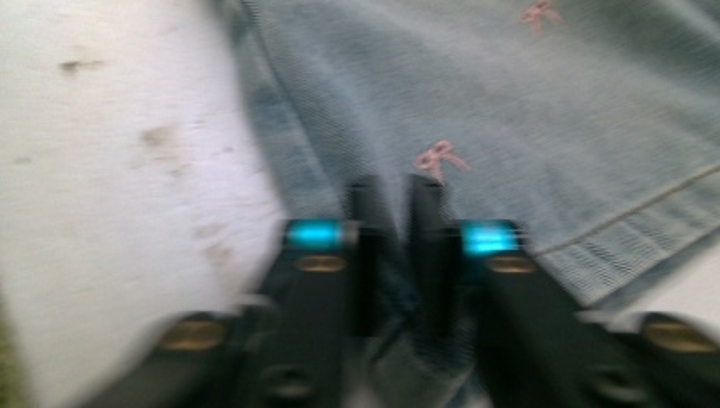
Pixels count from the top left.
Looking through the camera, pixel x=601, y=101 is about 15.0 cm away.
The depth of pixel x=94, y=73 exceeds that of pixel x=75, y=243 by 3.3 cm.
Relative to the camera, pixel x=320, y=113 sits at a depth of 11.6 cm.
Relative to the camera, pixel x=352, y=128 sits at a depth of 11.4 cm.
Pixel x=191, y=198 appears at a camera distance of 11.6 cm.
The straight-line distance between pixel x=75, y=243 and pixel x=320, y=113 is 8.1 cm.
